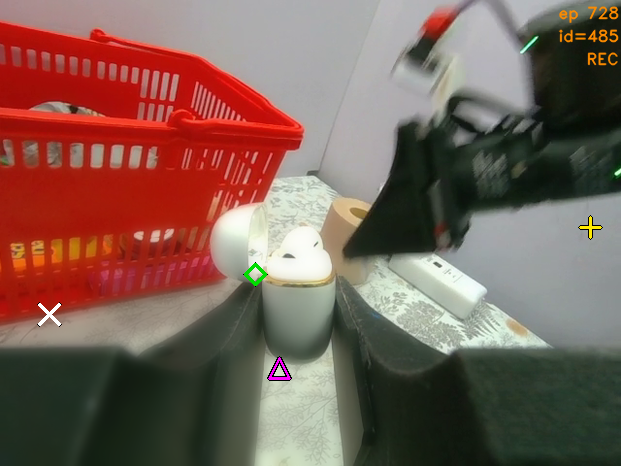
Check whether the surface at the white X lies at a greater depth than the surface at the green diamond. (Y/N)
Y.
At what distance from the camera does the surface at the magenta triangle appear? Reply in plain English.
I'd estimate 44.5cm.
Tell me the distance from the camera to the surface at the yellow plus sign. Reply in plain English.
Around 63.5cm.
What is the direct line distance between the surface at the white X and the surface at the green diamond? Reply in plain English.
About 39.2cm.
